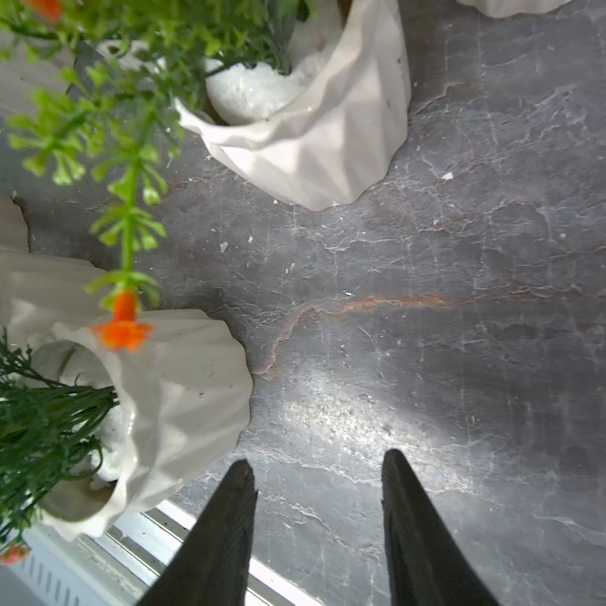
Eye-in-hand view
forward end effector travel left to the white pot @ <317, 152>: 73 millimeters
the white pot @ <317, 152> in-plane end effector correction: right: 1 millimeter, up: 75 millimeters
